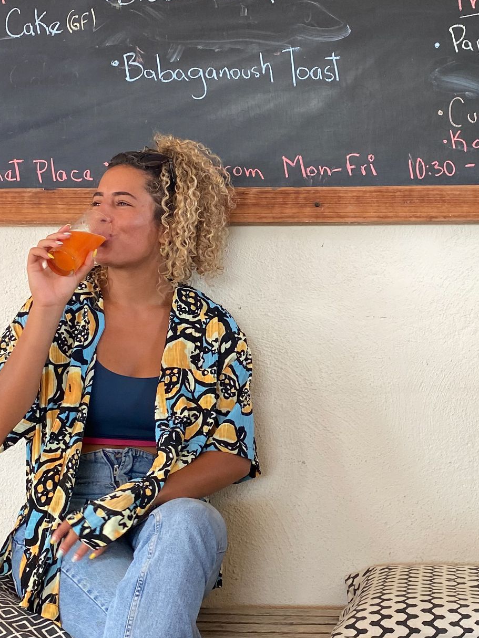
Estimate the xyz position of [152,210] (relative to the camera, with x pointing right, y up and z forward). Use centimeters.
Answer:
(-19, 24, 226)

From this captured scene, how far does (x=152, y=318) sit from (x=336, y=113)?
2.05 ft

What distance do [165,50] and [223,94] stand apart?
0.17 m

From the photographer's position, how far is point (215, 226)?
2293mm

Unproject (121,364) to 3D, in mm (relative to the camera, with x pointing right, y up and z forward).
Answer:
(-251, -97, 2252)

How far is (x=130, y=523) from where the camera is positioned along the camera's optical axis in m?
1.99

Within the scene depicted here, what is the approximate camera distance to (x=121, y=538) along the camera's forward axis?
204 centimetres

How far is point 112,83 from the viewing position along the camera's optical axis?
7.98ft

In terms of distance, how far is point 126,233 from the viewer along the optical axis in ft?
7.46

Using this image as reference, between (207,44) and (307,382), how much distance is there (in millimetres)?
815

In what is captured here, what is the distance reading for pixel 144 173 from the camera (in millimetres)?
2269

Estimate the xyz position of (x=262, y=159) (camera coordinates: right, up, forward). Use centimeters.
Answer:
(5, 37, 237)

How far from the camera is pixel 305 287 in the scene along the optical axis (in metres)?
2.37

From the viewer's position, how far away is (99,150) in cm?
243

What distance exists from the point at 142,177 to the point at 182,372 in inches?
17.1

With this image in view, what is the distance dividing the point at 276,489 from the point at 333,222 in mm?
627

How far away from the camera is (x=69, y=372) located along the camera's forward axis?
2.22 m

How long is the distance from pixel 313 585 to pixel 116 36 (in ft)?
4.43
